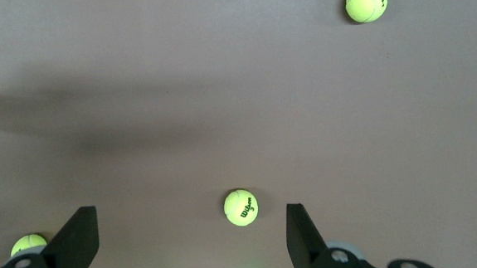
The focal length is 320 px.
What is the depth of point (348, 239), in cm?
69.1
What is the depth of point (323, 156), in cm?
65.7
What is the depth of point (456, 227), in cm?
67.8
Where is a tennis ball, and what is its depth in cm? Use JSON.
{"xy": [367, 2], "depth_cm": 54.5}
